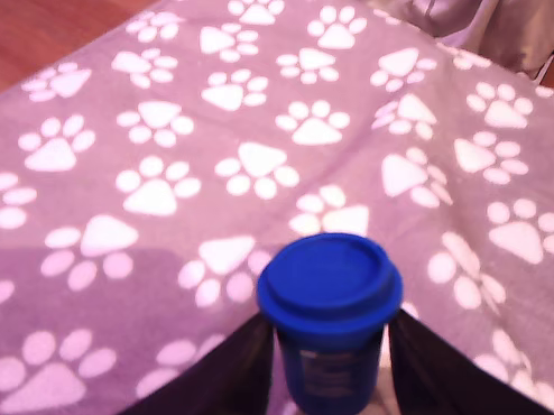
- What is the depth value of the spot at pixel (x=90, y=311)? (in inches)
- It's roughly 6.7 inches from the lens.
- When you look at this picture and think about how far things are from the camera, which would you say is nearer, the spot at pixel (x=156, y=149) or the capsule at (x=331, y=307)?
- The capsule at (x=331, y=307) is nearer.
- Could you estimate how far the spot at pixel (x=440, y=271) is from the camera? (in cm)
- Roughly 17.2 centimeters.
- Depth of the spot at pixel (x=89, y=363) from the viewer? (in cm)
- I'd estimate 15.8 centimeters.
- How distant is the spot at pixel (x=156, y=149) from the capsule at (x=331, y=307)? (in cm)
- About 13.9 centimeters, straight-line.
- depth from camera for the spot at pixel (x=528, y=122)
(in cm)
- 23.8 centimeters, roughly.
